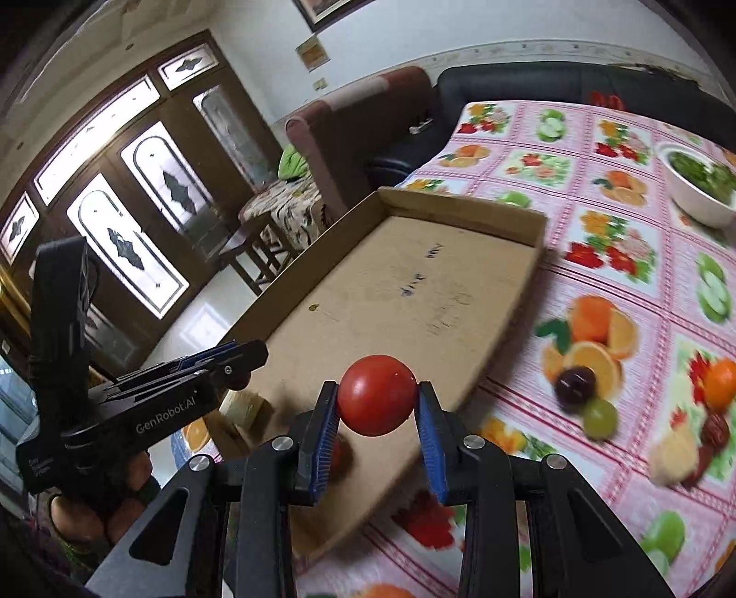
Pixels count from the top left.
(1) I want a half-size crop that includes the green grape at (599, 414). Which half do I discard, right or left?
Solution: Left.
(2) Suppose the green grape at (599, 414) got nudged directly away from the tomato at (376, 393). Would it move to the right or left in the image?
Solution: Right.
